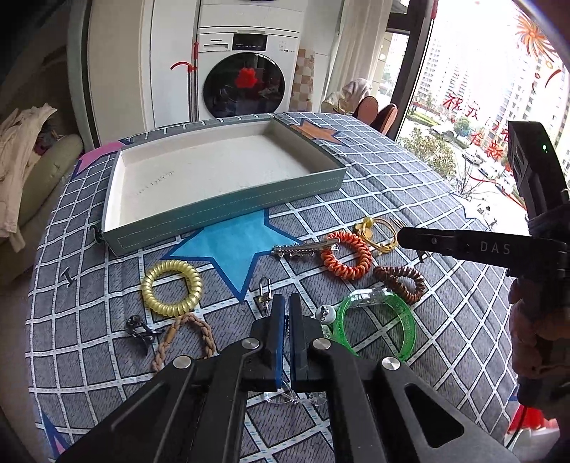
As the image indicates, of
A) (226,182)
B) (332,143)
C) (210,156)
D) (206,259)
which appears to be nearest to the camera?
(206,259)

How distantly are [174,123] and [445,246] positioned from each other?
145.0cm

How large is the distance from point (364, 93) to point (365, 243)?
1.079 metres

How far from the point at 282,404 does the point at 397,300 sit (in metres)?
0.131

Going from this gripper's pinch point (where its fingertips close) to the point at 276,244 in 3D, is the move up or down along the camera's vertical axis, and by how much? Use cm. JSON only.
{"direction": "up", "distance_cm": 3.4}

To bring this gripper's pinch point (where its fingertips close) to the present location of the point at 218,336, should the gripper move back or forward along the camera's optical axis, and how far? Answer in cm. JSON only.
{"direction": "forward", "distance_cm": 1.9}

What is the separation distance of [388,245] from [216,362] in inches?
8.83

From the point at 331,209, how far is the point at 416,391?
22.9cm

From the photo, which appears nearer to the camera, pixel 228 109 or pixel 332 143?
pixel 332 143

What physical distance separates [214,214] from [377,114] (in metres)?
1.085

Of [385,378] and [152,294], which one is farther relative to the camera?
[152,294]

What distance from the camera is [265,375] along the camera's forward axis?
0.215 feet

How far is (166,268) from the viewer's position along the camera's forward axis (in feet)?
0.569

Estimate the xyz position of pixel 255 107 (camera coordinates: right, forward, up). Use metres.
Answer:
(-0.198, 1.171, 0.846)

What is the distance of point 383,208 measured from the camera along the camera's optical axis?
0.921 ft

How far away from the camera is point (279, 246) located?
0.213 m

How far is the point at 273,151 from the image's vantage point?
34.4 cm

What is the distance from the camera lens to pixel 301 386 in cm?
6.6

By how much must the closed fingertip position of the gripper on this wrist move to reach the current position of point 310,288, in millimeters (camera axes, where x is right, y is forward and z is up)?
(20, 57, -4)

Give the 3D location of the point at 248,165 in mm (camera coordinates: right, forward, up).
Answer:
(-57, 302, 113)

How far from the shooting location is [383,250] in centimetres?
22.5

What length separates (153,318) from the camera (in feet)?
0.484

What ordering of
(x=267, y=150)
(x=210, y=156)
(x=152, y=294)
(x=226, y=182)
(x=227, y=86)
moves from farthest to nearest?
1. (x=227, y=86)
2. (x=267, y=150)
3. (x=210, y=156)
4. (x=226, y=182)
5. (x=152, y=294)

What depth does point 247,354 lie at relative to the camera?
7.1 cm

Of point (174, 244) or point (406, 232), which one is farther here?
point (174, 244)

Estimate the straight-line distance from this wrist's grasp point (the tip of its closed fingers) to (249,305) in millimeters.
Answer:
53

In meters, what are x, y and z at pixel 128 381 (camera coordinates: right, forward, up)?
(-0.120, 0.108, -0.104)
